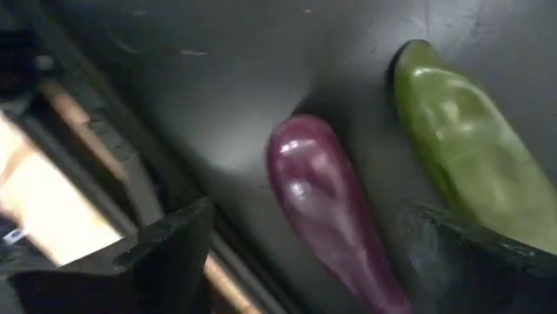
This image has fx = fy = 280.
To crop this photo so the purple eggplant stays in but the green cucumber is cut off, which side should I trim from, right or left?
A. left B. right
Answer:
B.
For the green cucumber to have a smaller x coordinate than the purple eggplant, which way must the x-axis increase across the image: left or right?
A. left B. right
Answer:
A.
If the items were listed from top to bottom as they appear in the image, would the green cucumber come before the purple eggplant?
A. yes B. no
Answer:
A.
